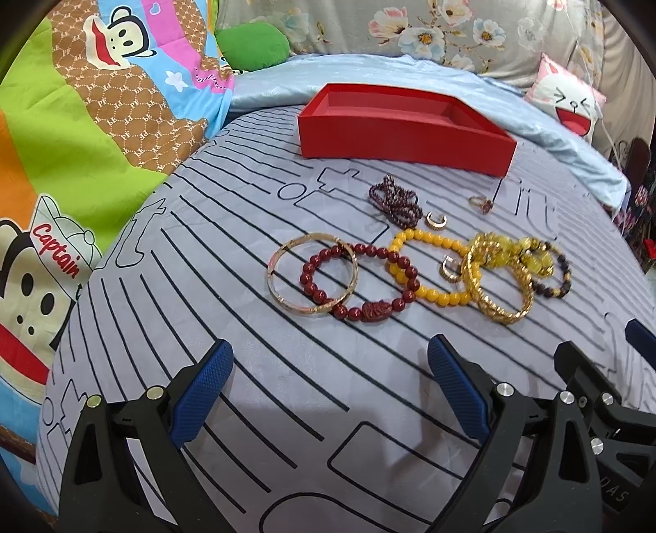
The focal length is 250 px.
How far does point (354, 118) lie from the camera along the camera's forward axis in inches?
8.33

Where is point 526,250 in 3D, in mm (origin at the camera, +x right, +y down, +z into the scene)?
(156, -13, 154)

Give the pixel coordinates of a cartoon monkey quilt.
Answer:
(61, 163)

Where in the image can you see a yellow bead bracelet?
[430,267]

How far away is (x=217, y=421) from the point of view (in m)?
0.100

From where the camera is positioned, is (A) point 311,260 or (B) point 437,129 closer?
(A) point 311,260

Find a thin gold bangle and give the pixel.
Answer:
(312,279)

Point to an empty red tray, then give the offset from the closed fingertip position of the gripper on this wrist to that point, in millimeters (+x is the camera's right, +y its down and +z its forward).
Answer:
[404,135], offset (76, -167, 90)

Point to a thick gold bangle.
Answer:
[498, 287]

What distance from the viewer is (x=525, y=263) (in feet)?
0.494

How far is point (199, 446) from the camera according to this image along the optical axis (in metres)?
0.089

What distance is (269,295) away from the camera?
148 millimetres

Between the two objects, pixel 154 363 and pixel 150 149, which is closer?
pixel 154 363

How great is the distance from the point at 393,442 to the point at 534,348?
105 millimetres

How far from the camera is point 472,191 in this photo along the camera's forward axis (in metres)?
0.214

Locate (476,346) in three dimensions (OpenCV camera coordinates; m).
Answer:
(0.084, 0.045, 0.120)

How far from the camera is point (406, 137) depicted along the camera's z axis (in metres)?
0.223

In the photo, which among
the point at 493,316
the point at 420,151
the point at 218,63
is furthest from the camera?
the point at 218,63

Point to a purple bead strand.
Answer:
[395, 200]

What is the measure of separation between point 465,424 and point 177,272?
0.191 metres

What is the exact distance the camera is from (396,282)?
0.152 m

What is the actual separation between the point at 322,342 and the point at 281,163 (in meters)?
0.202

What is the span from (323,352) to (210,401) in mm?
61
